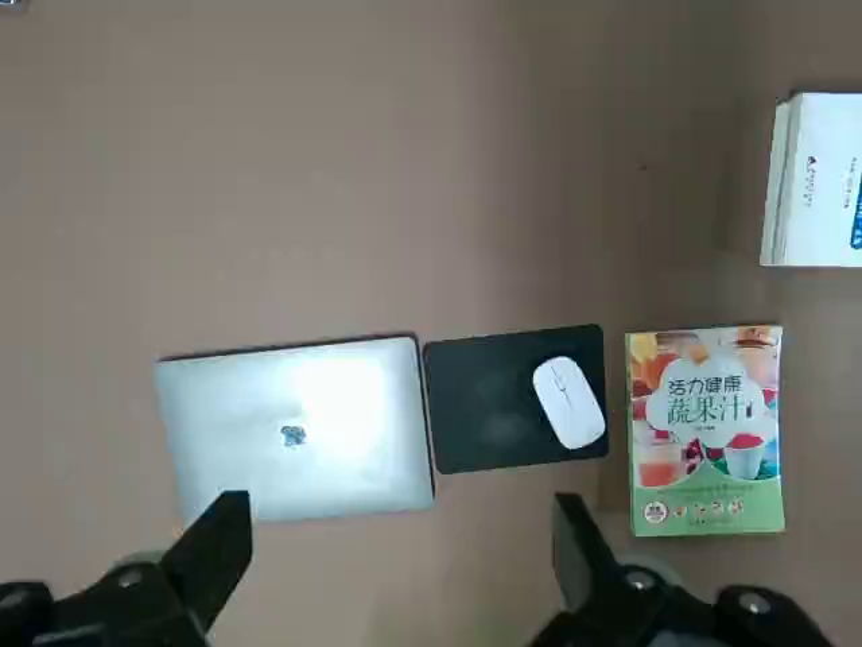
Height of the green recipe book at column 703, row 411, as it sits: 0.04m
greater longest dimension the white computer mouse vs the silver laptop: The silver laptop
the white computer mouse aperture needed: 0.06m
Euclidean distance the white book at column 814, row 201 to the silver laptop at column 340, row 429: 0.57m
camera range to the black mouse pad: 0.62m
